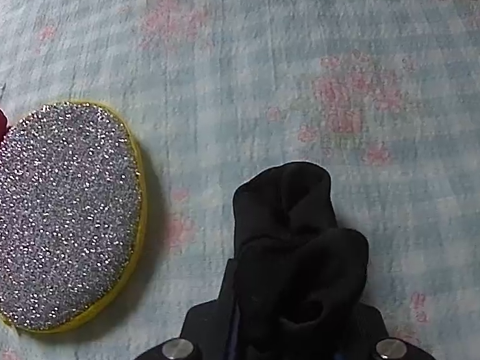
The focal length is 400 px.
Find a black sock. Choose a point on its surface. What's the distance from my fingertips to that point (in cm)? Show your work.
Where the fingertips would meet: pixel (282, 283), depth: about 12.9 cm
Black sock: pixel (297, 274), depth: about 9.9 cm
Ahead = object depth - fingertip depth = 9.9 - 12.9 = -3.0 cm
Right of the fingertips: about 0.4 cm
Down from the fingertips: about -1.1 cm
Total distance = sqrt(ahead^2 + right^2 + down^2) = sqrt((-3.0)^2 + 0.4^2 + (-1.1)^2) = 3.2 cm
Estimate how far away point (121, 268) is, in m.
0.145
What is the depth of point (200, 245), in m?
0.156
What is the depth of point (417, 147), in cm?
15.7
